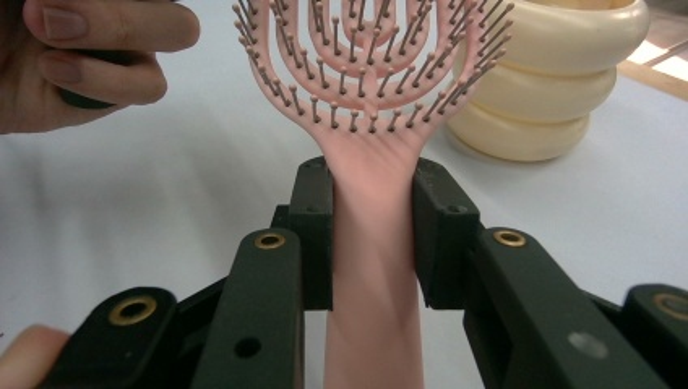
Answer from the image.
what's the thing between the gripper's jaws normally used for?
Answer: brushing or detangling hair
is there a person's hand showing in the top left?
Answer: yes, you can see some fingers up there.
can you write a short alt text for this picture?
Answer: a black gripper holds a pink hairbrush upright over a white surface, with a cream ringed container behind it.
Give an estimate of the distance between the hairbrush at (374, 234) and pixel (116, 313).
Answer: 0.059 m
